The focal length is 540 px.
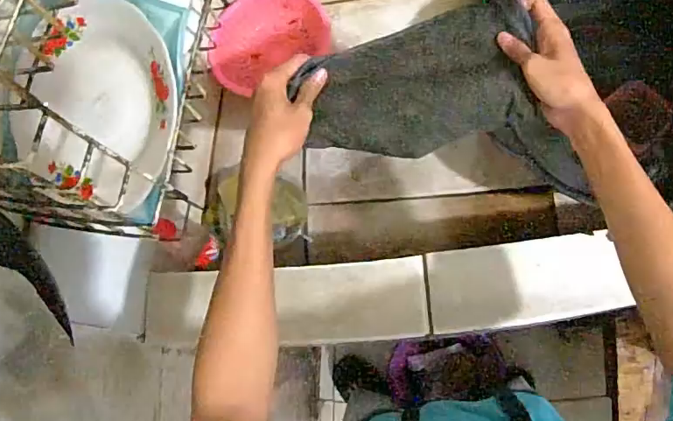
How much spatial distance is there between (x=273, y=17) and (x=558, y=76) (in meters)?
0.63

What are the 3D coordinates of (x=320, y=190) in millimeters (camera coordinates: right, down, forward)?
(-26, -33, 899)

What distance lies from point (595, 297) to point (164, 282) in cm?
58.6

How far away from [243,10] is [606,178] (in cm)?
73.6

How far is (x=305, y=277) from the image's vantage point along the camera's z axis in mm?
675

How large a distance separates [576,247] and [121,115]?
1.803ft

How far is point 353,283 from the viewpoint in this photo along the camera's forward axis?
26.17 inches

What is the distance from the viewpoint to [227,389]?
42.4 centimetres

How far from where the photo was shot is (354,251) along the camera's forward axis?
2.882 feet

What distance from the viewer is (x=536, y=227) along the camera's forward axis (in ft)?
2.63

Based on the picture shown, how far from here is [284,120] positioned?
50.9 cm

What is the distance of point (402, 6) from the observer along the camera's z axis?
947 mm

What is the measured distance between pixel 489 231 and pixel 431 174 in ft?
0.43

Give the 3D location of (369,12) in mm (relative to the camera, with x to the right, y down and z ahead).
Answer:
(59, -373, 969)

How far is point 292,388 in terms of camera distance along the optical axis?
1304mm

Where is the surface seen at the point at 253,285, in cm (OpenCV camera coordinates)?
(-7.4, 6.7, 46.9)

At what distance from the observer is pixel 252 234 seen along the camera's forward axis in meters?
0.48
